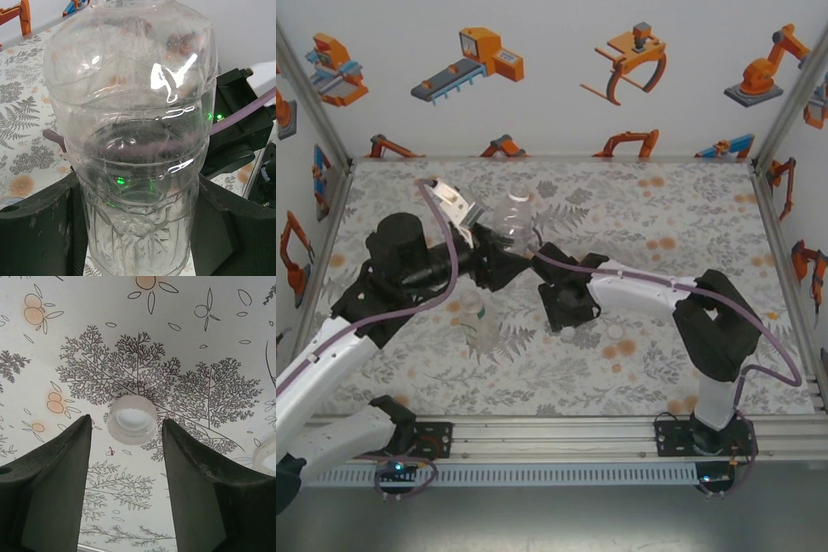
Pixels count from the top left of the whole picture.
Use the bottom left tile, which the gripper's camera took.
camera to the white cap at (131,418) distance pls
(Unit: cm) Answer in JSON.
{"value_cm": 16}
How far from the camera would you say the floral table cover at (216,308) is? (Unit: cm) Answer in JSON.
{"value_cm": 13}
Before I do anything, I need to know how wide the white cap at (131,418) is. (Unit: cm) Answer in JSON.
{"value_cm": 3}
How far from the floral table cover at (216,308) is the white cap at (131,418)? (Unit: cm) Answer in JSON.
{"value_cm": 8}
